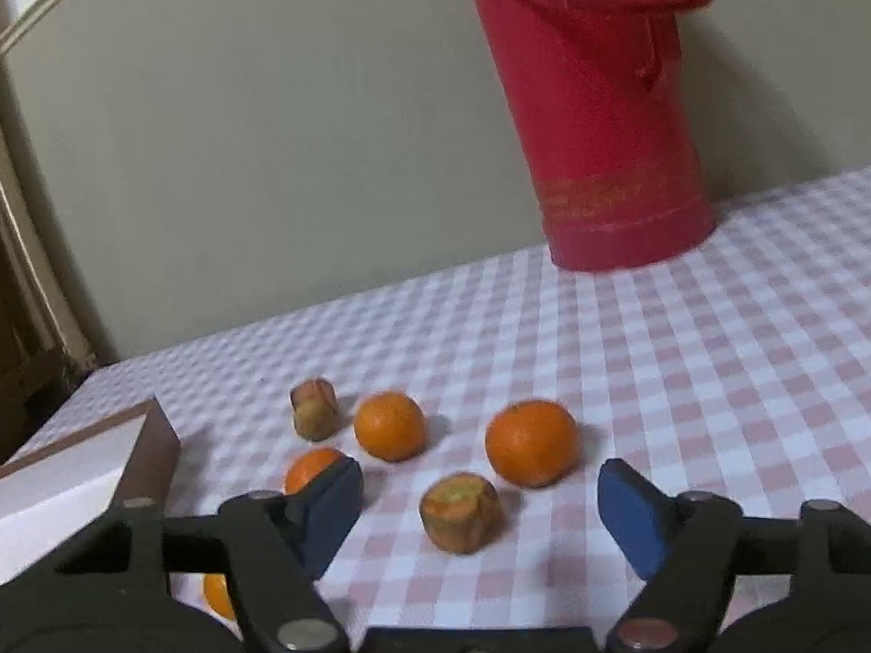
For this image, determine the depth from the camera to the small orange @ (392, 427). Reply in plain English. Somewhere near 29.3 centimeters.
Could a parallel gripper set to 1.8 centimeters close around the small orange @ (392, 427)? nope
